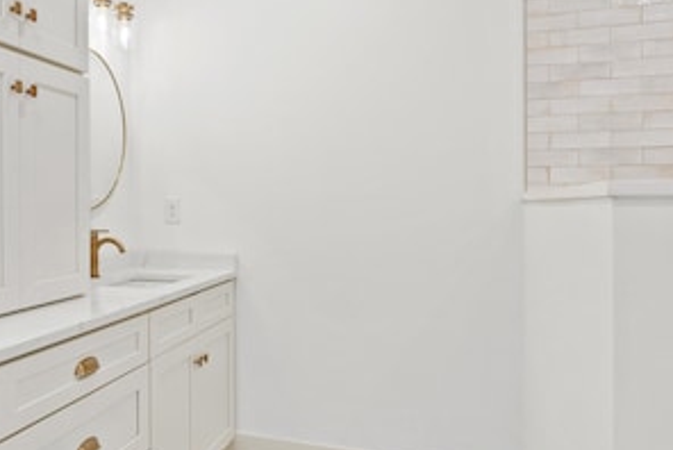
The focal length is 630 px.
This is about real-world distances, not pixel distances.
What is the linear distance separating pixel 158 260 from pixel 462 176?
54.6 inches

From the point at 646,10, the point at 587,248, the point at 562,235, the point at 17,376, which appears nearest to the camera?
the point at 17,376

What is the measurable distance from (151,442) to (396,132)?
1585mm

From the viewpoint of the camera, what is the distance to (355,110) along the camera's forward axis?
278 cm

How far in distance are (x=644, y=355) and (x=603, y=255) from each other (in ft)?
0.62

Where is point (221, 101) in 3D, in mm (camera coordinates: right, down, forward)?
(-546, -577, 2866)

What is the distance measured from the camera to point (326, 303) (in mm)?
2822

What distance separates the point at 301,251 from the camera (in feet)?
9.29

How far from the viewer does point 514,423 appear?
2.74 meters

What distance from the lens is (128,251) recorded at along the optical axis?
286cm

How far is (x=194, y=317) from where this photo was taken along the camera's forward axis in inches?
91.4

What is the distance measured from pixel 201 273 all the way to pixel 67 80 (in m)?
1.17

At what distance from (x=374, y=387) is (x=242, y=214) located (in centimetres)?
93

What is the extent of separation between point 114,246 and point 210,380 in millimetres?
742

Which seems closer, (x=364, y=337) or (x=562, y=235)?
(x=562, y=235)

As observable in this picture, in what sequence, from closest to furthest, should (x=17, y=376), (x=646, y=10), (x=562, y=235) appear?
(x=17, y=376)
(x=562, y=235)
(x=646, y=10)

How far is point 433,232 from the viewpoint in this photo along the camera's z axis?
2760 millimetres

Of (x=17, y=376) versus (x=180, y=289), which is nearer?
(x=17, y=376)

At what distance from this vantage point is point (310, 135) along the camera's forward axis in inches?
111

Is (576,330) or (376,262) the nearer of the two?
(576,330)

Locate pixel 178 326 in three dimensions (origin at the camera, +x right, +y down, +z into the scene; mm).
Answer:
(-568, 360, 2173)

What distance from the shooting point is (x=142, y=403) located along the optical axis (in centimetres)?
189

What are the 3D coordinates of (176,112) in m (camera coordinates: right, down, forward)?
(-0.77, -0.54, 2.90)
